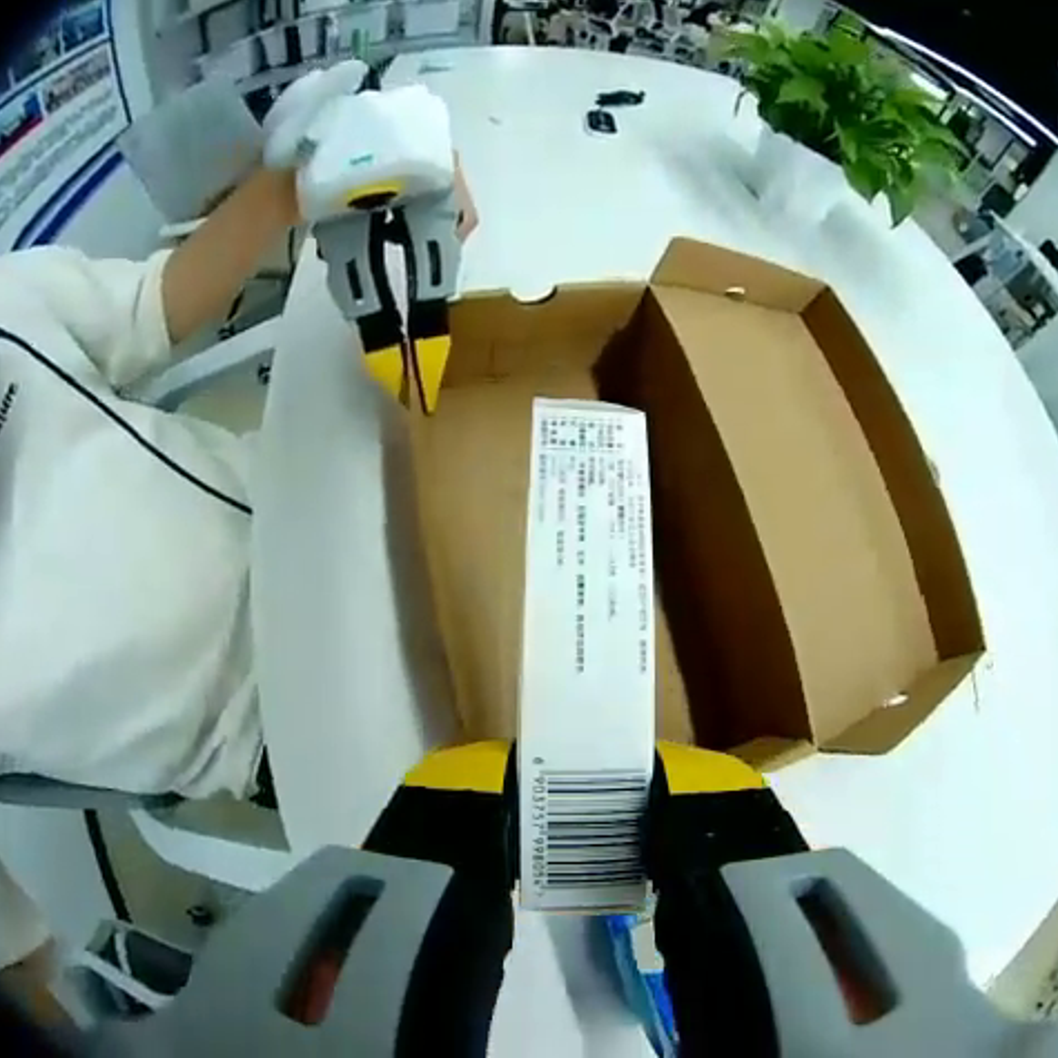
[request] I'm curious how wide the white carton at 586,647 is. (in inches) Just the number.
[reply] 1.1
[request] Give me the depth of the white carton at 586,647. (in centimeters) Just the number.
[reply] 9.3
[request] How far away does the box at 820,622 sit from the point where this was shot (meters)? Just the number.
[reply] 0.212
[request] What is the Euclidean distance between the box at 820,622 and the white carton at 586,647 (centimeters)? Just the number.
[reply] 17.4
